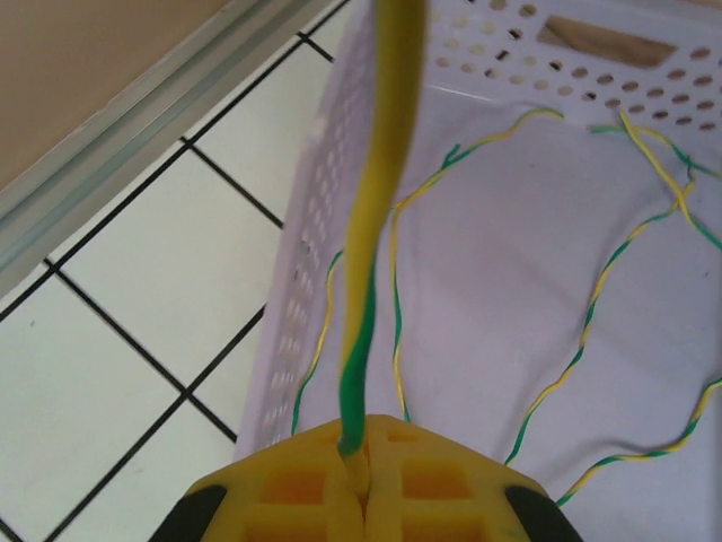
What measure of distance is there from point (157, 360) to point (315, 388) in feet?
0.279

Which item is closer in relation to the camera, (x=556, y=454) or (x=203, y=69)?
(x=556, y=454)

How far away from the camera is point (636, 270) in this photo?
262 mm

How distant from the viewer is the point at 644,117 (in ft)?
0.872

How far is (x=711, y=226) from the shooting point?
0.883 feet

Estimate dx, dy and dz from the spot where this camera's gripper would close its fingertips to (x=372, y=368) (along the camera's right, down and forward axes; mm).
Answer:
(6, 16, 145)

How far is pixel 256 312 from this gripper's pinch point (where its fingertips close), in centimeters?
16.2

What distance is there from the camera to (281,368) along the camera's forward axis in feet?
0.590

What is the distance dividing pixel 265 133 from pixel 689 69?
23.3 cm

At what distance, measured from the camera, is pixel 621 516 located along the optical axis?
0.765ft

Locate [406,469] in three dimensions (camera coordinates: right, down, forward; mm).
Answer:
(8, 31, 70)

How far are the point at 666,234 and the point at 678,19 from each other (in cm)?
11.8

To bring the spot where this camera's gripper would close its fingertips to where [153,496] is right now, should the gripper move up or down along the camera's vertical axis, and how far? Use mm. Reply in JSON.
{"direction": "down", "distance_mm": 77}

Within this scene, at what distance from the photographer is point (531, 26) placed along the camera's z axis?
227 mm

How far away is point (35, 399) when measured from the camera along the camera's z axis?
22.6cm

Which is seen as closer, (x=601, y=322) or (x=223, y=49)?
(x=601, y=322)

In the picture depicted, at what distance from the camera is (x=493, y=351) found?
0.805ft

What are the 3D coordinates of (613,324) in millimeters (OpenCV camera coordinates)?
(146, 29, 254)

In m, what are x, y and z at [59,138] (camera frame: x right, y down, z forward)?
(-0.171, -0.077, 0.252)

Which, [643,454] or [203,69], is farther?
[203,69]

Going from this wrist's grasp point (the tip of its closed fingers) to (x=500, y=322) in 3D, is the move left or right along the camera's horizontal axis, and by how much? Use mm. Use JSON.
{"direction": "right", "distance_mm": 78}

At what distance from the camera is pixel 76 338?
0.233m

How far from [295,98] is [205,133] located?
5.8 centimetres

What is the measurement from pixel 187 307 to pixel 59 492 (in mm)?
108

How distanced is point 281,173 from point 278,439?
0.148 meters
